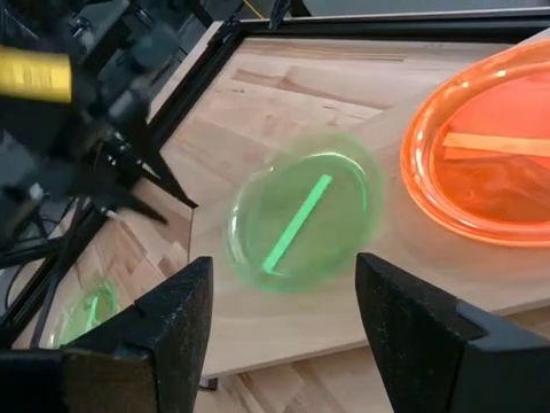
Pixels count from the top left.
> Would swinging the camera right bring the orange plate at (x=507, y=147) closer to the middle of the image?
1. no
2. yes
2.
> If you covered the half of the photo that doesn't show the orange plate at (x=507, y=147), which half would stay visible, right or left?
1. right
2. left
1.
